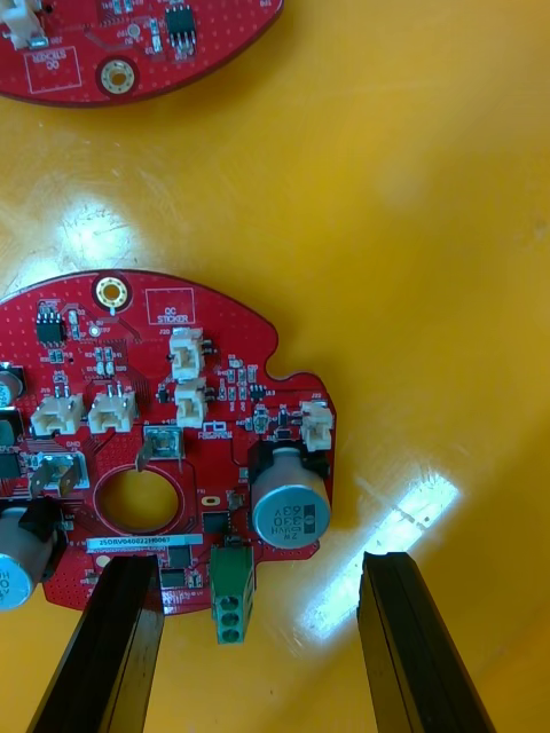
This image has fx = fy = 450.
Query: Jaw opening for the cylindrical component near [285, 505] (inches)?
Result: 0.6 inches.
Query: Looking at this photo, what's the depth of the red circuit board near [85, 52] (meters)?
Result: 0.081 meters.
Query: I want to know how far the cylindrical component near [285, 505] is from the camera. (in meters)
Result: 0.088 meters.
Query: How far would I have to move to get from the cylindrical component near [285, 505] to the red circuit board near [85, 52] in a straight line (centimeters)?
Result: 9.2 centimeters.
